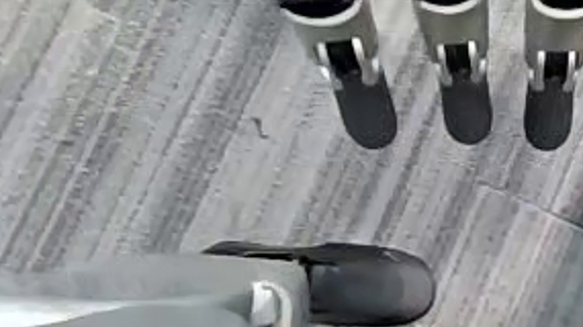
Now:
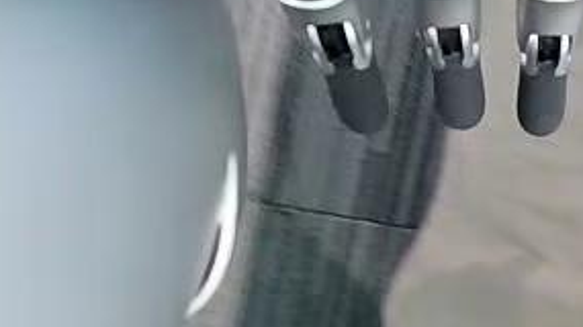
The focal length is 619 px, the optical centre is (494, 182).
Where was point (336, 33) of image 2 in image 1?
on the gripper
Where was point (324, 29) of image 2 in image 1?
on the gripper
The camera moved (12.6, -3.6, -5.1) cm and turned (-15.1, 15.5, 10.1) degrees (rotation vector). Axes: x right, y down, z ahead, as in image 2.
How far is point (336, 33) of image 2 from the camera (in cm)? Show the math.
Same point in image 1: it moves with the camera, so can't triangulate
Depth by eye: about 12.9 cm
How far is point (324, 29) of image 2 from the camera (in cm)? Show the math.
Same point in image 1: it moves with the camera, so can't triangulate
Depth by eye: about 12.8 cm
